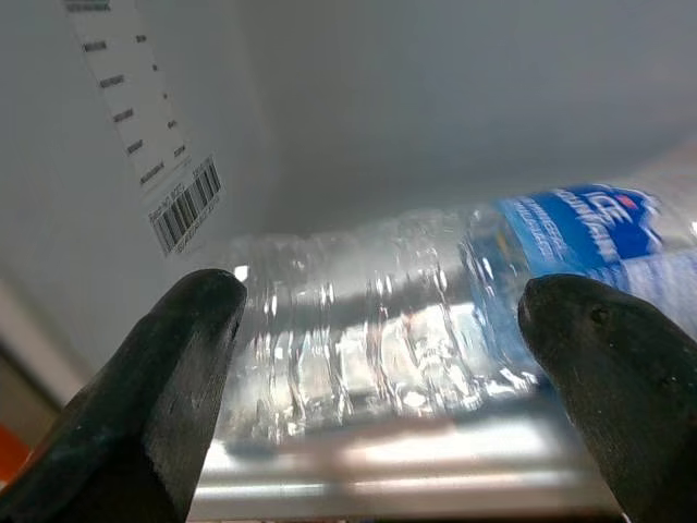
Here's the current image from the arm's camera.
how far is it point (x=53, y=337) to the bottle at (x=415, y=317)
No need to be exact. Roughly 4 in.
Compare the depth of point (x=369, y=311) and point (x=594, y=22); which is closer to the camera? Point (x=369, y=311).
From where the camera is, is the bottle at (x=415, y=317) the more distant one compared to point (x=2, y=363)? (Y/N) Y.
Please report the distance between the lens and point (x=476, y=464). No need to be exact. Roughly 5 in.
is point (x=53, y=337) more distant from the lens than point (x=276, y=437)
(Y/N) N.
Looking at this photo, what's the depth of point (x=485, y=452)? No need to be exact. Roughly 5 in.
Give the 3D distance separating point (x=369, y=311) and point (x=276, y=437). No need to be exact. Roughly 2 in.
